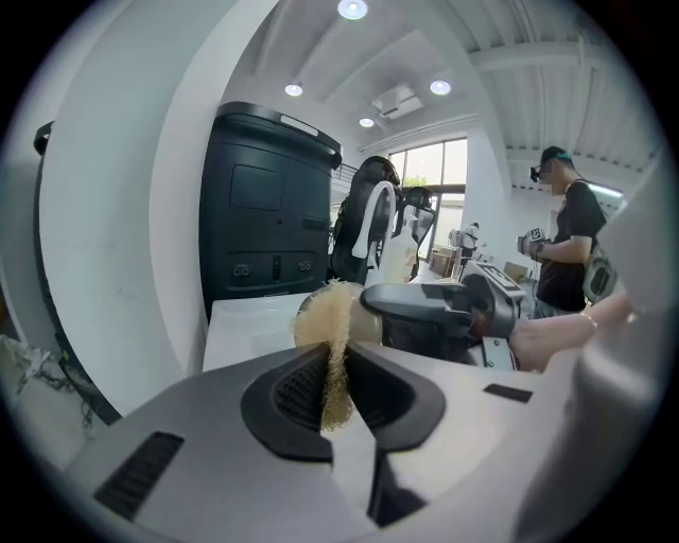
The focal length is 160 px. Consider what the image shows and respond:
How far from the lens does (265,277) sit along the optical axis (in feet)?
1.652

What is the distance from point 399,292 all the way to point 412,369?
86 mm

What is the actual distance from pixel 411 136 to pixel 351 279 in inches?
249.07

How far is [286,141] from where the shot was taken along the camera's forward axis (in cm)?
41.6

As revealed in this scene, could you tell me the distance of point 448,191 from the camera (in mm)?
4168

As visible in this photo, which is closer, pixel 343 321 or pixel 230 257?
pixel 343 321

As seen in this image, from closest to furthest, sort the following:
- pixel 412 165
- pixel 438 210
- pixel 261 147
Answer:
pixel 261 147, pixel 438 210, pixel 412 165

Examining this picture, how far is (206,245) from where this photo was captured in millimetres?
369

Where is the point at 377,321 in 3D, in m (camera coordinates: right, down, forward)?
(0.038, 0.053, 0.148)

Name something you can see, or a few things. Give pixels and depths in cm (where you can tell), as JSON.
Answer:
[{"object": "scrubber", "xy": [328, 315], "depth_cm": 10.5}, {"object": "bowl", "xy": [363, 321]}]

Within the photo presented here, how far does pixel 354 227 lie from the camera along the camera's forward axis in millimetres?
828

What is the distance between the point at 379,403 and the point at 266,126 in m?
0.595

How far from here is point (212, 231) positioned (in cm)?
37.1

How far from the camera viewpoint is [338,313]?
103 millimetres

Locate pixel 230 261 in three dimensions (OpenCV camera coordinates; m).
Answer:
(-0.315, -0.018, 0.420)

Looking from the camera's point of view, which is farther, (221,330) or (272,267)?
(272,267)

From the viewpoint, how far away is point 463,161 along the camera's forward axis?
3472 mm

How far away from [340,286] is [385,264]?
0.447 metres
